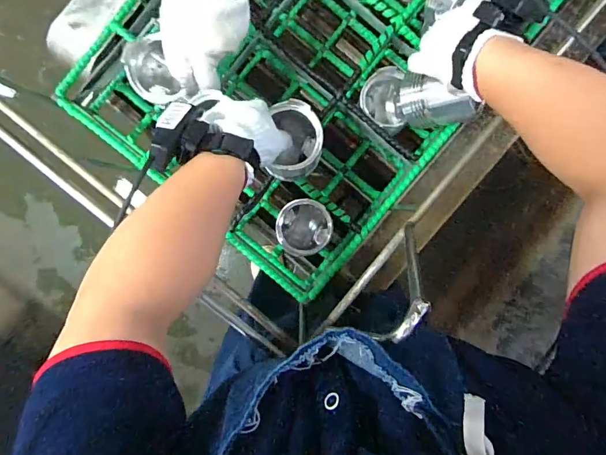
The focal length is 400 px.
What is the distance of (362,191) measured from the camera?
67.3cm

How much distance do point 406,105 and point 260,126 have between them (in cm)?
24.4

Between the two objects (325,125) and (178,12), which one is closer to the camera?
(178,12)

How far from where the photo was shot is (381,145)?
646 mm

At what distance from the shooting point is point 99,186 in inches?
16.47

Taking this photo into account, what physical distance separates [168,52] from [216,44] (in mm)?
62

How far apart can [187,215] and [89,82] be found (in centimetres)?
42.3

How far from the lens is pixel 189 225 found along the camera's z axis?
34.0 centimetres

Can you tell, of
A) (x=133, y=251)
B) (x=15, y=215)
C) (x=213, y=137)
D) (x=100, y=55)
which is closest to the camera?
(x=133, y=251)

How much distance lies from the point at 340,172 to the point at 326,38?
0.225 meters

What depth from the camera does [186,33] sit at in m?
0.452

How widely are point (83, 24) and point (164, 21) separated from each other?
27.6 cm

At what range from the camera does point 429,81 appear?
20.42 inches

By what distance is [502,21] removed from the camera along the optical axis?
0.369 meters

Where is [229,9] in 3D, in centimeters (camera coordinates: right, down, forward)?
(-8.2, -24.3, 44.4)

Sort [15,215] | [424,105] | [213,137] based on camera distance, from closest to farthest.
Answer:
[213,137], [424,105], [15,215]

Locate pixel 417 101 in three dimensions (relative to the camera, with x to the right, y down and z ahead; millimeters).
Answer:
(155, -170, 539)

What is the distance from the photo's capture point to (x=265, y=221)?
697mm

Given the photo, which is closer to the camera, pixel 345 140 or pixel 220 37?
pixel 220 37

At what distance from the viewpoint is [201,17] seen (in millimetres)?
439

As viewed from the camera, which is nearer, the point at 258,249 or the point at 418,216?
the point at 418,216

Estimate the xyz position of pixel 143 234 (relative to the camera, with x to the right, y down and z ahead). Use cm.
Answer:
(-12.8, 0.5, 32.0)

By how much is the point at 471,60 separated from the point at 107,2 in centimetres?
56.1
